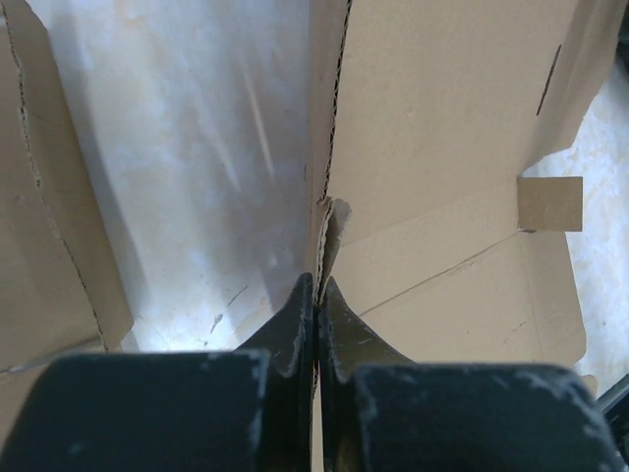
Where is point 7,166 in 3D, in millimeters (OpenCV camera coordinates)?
(-171, -38, 207)

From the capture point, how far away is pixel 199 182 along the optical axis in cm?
25.5

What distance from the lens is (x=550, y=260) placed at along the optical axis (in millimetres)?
409

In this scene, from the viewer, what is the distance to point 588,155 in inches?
18.29

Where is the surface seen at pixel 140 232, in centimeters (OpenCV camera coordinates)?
(-11.2, -0.3, 23.8)

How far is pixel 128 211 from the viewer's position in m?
0.235

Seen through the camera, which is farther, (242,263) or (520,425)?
(242,263)

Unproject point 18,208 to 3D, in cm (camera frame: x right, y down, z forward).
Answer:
(-16.6, -1.5, 20.9)

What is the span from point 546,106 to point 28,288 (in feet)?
1.395

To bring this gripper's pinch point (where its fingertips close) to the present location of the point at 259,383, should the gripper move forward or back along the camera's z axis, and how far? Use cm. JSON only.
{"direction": "back", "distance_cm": 11.4}

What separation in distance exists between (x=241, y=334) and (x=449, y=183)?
0.210 meters

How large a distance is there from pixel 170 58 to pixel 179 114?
3.6cm

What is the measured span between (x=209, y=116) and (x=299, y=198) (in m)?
0.084

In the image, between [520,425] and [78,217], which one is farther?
[78,217]

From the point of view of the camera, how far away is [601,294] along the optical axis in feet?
1.567

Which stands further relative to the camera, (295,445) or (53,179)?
(53,179)

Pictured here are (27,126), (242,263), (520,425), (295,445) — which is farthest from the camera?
(242,263)

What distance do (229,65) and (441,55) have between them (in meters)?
0.145

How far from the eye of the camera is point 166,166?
24.5 centimetres

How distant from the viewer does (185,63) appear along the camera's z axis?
9.85 inches

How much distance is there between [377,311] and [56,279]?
22.1 cm

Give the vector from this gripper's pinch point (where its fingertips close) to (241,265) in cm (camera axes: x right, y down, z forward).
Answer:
(-5.5, 0.1, 11.8)

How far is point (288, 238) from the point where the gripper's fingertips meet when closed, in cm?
13.7

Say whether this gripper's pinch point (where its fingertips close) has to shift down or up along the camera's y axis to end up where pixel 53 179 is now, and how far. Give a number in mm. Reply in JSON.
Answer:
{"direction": "up", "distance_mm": 46}

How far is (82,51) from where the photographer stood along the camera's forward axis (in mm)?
224

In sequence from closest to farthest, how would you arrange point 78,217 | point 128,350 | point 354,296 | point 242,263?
point 78,217 → point 128,350 → point 242,263 → point 354,296

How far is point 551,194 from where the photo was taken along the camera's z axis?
0.354 metres
